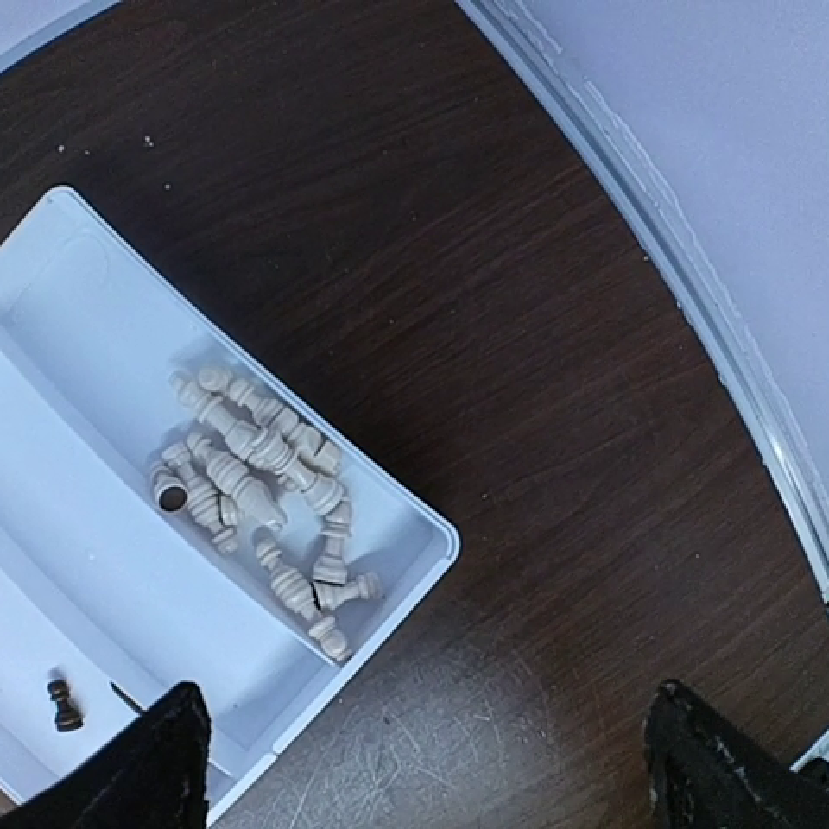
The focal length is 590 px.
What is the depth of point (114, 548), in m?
0.267
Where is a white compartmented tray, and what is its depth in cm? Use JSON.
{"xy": [21, 560], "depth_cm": 25.8}
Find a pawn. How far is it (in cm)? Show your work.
Position in the image: (367, 588)
Endpoints: (317, 598), (380, 586)
Size in the image = √((380 - 317)² + (598 - 586)²) = 64 px
True size ≈ 3.0 cm
Distance from the camera = focal length · true size / size in the image = 590 · 3.0 / 64 = 27.7 cm
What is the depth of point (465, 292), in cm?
30.8
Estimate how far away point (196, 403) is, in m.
0.265
